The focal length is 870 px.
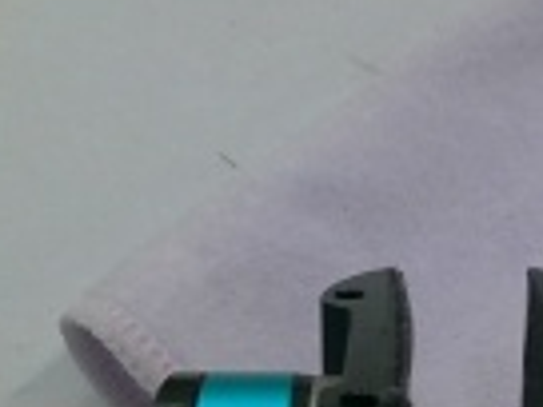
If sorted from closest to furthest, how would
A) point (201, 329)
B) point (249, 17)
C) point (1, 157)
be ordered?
point (201, 329) → point (1, 157) → point (249, 17)

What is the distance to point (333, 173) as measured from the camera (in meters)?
0.19

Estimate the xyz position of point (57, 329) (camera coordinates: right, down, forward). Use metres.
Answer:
(-0.040, 0.025, 0.171)

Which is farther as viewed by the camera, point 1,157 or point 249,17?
point 249,17

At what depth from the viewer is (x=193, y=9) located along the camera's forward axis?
8.79 inches

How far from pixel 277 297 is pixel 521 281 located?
1.94 inches

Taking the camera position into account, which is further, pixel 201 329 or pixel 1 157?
pixel 1 157

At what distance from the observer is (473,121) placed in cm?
19.6

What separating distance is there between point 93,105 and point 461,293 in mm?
94

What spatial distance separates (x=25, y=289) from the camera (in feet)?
0.58

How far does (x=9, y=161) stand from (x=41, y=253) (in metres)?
0.03

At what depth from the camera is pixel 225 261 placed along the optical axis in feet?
0.57

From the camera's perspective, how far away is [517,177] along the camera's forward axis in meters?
0.19

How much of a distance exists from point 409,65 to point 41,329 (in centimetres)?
10.1

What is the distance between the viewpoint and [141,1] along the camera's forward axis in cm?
22.6

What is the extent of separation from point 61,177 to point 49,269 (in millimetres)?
23

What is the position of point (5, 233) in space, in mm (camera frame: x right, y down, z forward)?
(-53, 7, 185)

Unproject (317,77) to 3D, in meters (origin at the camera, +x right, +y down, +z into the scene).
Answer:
(0.011, -0.029, 0.208)

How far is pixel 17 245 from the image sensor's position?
0.18 meters

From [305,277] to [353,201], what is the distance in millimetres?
21

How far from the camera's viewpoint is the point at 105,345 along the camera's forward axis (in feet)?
0.52

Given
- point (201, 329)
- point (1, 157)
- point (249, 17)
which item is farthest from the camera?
point (249, 17)

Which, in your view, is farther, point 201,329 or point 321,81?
point 321,81
